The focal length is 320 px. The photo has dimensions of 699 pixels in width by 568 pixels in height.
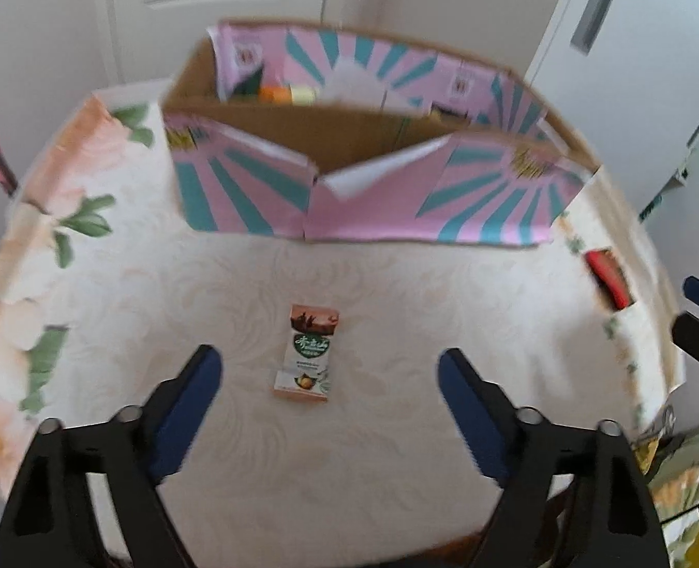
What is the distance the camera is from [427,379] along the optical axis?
0.185m

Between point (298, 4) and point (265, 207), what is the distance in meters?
1.009

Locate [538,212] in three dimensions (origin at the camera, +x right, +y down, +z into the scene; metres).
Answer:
(0.162, -0.058, 0.232)

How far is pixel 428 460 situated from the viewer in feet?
0.523

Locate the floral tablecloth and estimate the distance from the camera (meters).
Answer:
(123, 280), 0.176 meters

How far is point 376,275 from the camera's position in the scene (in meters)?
0.217

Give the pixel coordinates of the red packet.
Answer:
(607, 274)

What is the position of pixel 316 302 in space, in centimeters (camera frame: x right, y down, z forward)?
(-2.0, 1.1, 19.8)

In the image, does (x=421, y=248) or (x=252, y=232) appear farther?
(x=421, y=248)

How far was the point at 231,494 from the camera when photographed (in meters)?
0.130

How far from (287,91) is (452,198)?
156mm

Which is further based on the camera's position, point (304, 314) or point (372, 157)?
point (304, 314)

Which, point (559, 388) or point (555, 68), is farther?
point (555, 68)

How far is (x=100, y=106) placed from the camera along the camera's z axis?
23.2 cm

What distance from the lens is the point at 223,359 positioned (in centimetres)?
16.8

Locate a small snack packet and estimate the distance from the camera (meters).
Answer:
(307,352), 0.174 meters

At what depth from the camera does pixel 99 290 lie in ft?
0.550

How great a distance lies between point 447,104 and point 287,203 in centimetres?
23.6

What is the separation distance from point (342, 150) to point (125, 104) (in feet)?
0.959

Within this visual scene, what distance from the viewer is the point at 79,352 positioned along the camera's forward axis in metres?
0.144
